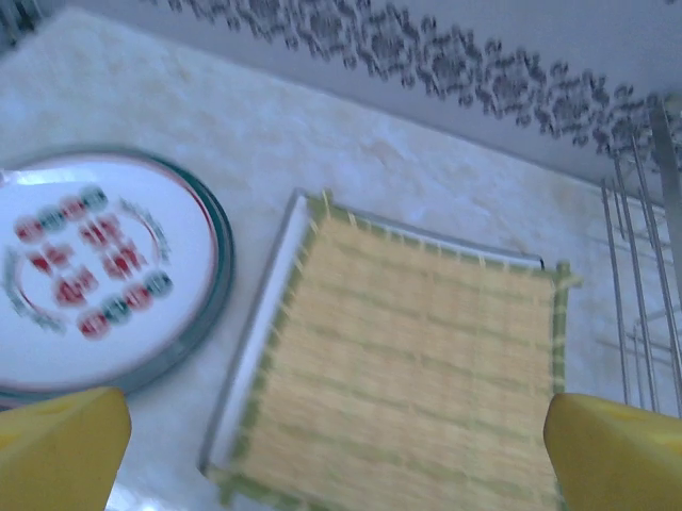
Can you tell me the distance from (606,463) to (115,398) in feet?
0.322

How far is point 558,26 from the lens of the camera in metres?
0.332

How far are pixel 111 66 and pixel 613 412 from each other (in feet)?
1.572

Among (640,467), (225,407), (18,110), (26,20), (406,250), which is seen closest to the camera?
(640,467)

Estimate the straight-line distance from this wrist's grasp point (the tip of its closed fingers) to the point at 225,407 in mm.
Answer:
184

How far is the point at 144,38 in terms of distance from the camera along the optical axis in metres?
0.434

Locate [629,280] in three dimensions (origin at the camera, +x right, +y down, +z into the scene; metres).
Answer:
(0.276, 0.020, 0.387)

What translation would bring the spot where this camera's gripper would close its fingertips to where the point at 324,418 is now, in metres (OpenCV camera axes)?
(-0.007, 0.067, 0.170)

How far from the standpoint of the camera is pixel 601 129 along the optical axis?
1.288ft

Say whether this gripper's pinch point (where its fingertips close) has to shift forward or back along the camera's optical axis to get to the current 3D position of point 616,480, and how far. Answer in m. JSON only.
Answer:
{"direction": "back", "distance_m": 0.021}

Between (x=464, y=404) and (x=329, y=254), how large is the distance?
14.2 cm

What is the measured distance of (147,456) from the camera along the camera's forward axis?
0.838 feet

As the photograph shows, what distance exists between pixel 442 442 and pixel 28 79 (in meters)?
0.466

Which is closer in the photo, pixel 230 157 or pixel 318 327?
pixel 318 327

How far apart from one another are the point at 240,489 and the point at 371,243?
0.191 meters

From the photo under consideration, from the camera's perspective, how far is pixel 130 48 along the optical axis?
0.424 m

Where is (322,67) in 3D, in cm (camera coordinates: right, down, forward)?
(-1.2, -19.2, 41.8)

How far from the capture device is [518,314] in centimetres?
32.1

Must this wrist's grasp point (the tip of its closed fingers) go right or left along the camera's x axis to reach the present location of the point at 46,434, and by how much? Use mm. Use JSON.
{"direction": "left", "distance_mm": 50}

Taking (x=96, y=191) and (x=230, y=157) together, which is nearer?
(x=96, y=191)

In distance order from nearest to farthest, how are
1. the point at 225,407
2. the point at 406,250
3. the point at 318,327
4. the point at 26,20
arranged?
the point at 225,407, the point at 318,327, the point at 406,250, the point at 26,20

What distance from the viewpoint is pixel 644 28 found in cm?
31.8

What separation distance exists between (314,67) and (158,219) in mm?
231

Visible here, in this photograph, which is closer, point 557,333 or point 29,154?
point 557,333

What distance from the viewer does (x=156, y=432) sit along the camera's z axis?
26.2 cm

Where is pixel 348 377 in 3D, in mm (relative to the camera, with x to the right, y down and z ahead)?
(10, 79, 281)

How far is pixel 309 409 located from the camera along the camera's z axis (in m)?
0.265
